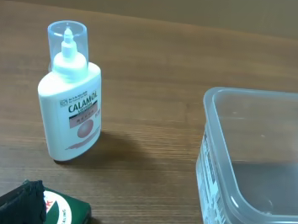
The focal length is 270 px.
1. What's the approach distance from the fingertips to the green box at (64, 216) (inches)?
3.1 in ahead.
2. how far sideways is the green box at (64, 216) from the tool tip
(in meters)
Close to 0.087 m to the left.
